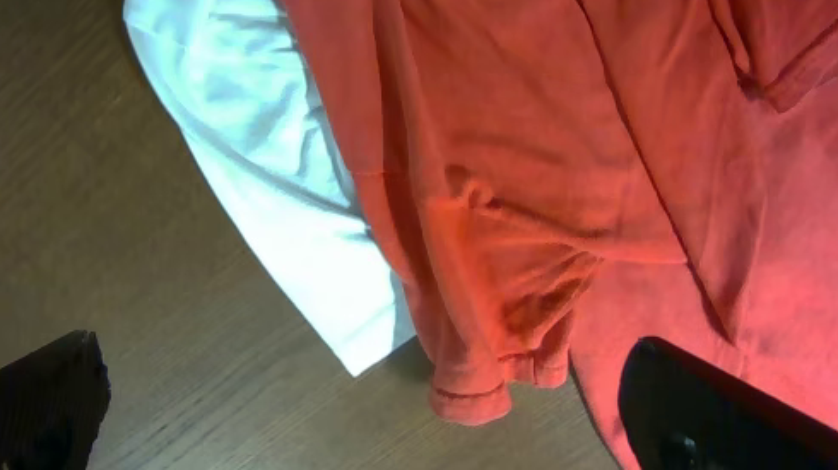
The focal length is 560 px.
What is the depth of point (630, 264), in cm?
27.8
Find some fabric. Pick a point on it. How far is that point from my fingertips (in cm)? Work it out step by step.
Where the fingertips would meet: pixel (361, 364), depth: about 9.5 cm
Fabric: pixel (221, 60), depth: about 26.3 cm
Forward = object depth - fingertip depth = 26.3 - 9.5 = 16.8 cm
Right of the fingertips: about -6.7 cm
Down from the fingertips: about -8.2 cm
Straight-line distance = sqrt(forward^2 + right^2 + down^2) = sqrt(16.8^2 + (-6.7)^2 + (-8.2)^2) = 19.9 cm
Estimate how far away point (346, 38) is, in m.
0.248
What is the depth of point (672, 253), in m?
0.278
